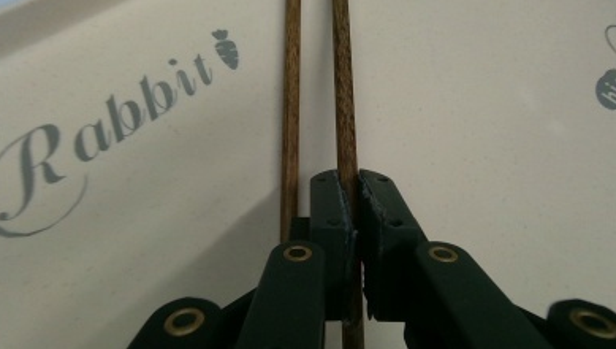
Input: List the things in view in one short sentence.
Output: There are two thin brown sticks, a dark gripper and an off-white surface with grey printing.
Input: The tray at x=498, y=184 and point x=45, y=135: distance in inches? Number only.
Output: 7
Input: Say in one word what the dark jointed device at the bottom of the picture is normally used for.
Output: Gripping
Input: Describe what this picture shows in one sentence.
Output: A dark robotic gripper is closed around one of two thin brown wooden sticks over an off-white surface with grey printed decorations.
